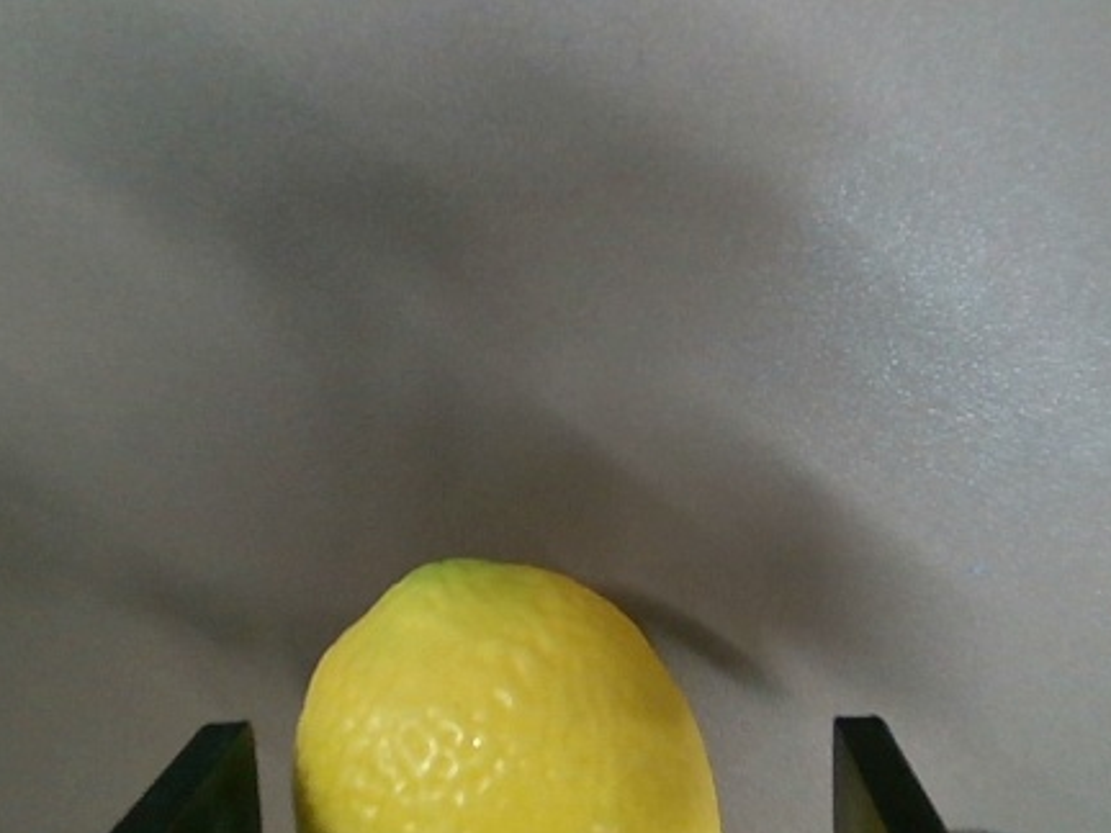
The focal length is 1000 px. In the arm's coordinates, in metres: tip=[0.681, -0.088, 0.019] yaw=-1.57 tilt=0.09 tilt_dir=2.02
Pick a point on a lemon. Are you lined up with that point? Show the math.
Lemon: at (507, 790)
Going straight down, the gripper lands at: (547, 734)
Offset right in the image ≈ 0.000 m
Offset up in the image ≈ 0.013 m (measured parallel to the ground, though from here the point appears below the landing spot)
Image right, in the arm's axes = (cos(yaw), sin(yaw)) = (cos(-1.57), sin(-1.57)) = (0.001, -1.000)
Image up, in the arm's axes = (-sin(yaw), cos(yaw)) = (1.000, 0.001)
Move = offset right · image right + offset up · image up = 0.000 · (0.001, -1.000) + 0.013 · (1.000, 0.001) = (0.013, 0.000) m
New position = tip + move = (0.681, -0.088) + (0.013, 0.000) = (0.694, -0.088) m
Length of the move = √(0.013² + 0.000²) = 0.013 m
Lined up (within 0.02 m)? 0.013 < 0.02, so yes
